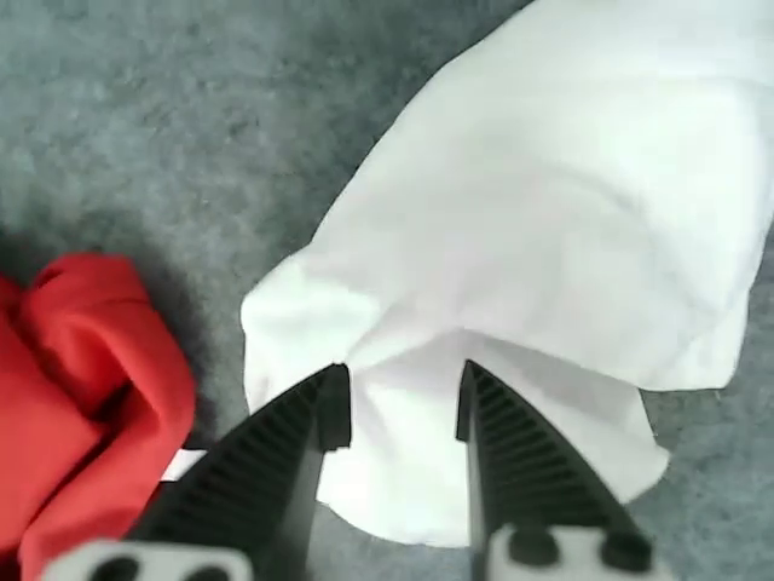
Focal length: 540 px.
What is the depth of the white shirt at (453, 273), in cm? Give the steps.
Actual span: about 16.7 cm
Endpoints: (267, 273), (755, 273)
Span in pixels = 755 - 267 = 488 px
Distance from the camera = focal length * actual span / span in pixels = 540 * 16.7 / 488 = 18.5 cm
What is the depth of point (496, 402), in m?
0.115
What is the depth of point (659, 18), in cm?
17.0
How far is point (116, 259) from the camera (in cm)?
19.2
